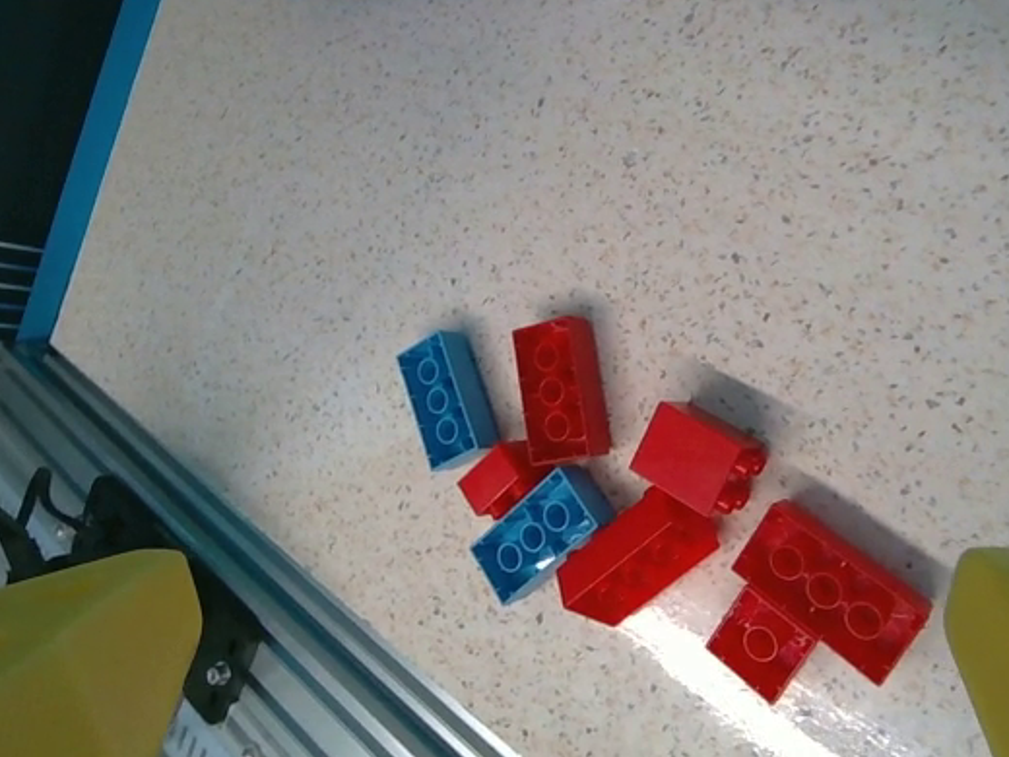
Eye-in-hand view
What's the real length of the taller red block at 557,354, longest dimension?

around 6.4 centimeters

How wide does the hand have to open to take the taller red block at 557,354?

around 3.7 centimeters

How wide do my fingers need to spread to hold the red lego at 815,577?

around 3.4 centimeters

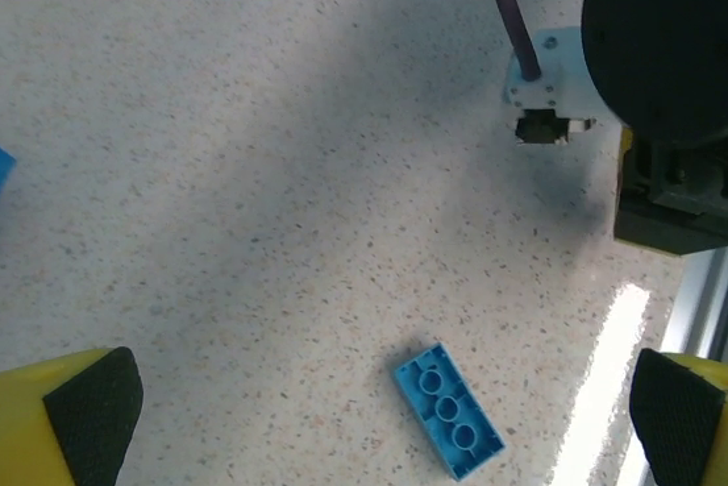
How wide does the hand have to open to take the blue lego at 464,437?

around 3.1 centimeters

